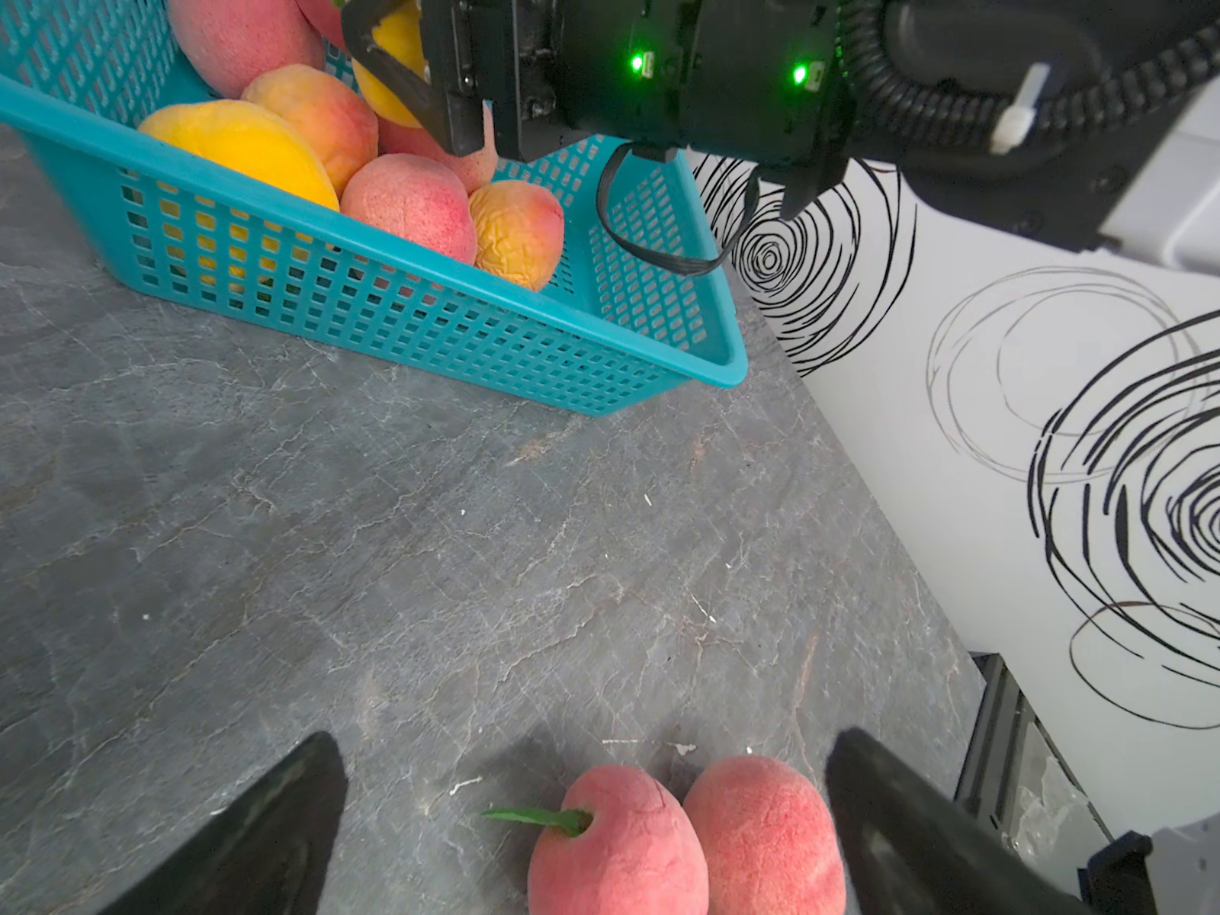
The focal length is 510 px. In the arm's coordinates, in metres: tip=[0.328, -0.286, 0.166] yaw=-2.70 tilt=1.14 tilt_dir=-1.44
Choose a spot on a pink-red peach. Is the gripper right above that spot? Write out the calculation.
Pink-red peach: pixel (631, 868)
Going straight down, the gripper lands at: (363, 790)
Gap right in the image ≈ 0.085 m
Gap up in the image ≈ -0.024 m
Image right, in the arm's axes = (cos(yaw), sin(yaw)) = (cos(-2.70), sin(-2.70)) = (-0.904, -0.427)
Image up, in the arm's axes = (-sin(yaw), cos(yaw)) = (0.427, -0.904)
Move = gap right × image right + gap up × image up = 0.085 × (-0.904, -0.427) + (-0.024) × (0.427, -0.904) = (-0.087, -0.015) m
Target = tip + move = (0.328, -0.286) + (-0.087, -0.015) = (0.241, -0.301) m
Length of the move = √((-0.087)² + (-0.015)²) = 0.088 m
Lined up (within 0.02 m)? 0.088 ≥ 0.02, so no
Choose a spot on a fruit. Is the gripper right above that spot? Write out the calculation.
Fruit: pixel (759, 814)
Going straight down, the gripper lands at: (363, 790)
Gap right in the image ≈ 0.167 m
Gap up in the image ≈ -0.008 m
Image right, in the arm's axes = (cos(yaw), sin(yaw)) = (cos(-2.70), sin(-2.70)) = (-0.904, -0.427)
Image up, in the arm's axes = (-sin(yaw), cos(yaw)) = (0.427, -0.904)
Move = gap right × image right + gap up × image up = 0.167 × (-0.904, -0.427) + (-0.008) × (0.427, -0.904) = (-0.154, -0.064) m
Target = tip + move = (0.328, -0.286) + (-0.154, -0.064) = (0.174, -0.350) m
Length of the move = √((-0.154)² + (-0.064)²) = 0.167 m
Lined up (within 0.02 m)? 0.167 ≥ 0.02, so no
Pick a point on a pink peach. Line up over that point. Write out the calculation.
Pink peach: pixel (240, 40)
Going straight down, the gripper lands at: (363, 790)
Gap right in the image ≈ -0.148 m
Gap up in the image ≈ 0.309 m
Image right, in the arm's axes = (cos(yaw), sin(yaw)) = (cos(-2.70), sin(-2.70)) = (-0.904, -0.427)
Image up, in the arm's axes = (-sin(yaw), cos(yaw)) = (0.427, -0.904)
Move = gap right × image right + gap up × image up = -0.148 × (-0.904, -0.427) + 0.309 × (0.427, -0.904) = (0.266, -0.216) m
Target = tip + move = (0.328, -0.286) + (0.266, -0.216) = (0.594, -0.502) m
Length of the move = √(0.266² + (-0.216)²) = 0.343 m
Already lined up (within 0.02 m)? 0.343 ≥ 0.02, so no
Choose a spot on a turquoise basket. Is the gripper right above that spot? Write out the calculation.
Turquoise basket: pixel (67, 68)
Going straight down, the gripper lands at: (363, 790)
Gap right in the image ≈ -0.179 m
Gap up in the image ≈ 0.221 m
Image right, in the arm's axes = (cos(yaw), sin(yaw)) = (cos(-2.70), sin(-2.70)) = (-0.904, -0.427)
Image up, in the arm's axes = (-sin(yaw), cos(yaw)) = (0.427, -0.904)
Move = gap right × image right + gap up × image up = -0.179 × (-0.904, -0.427) + 0.221 × (0.427, -0.904) = (0.256, -0.123) m
Target = tip + move = (0.328, -0.286) + (0.256, -0.123) = (0.584, -0.409) m
Length of the move = √(0.256² + (-0.123)²) = 0.284 m
Lined up (within 0.02 m)? 0.284 ≥ 0.02, so no
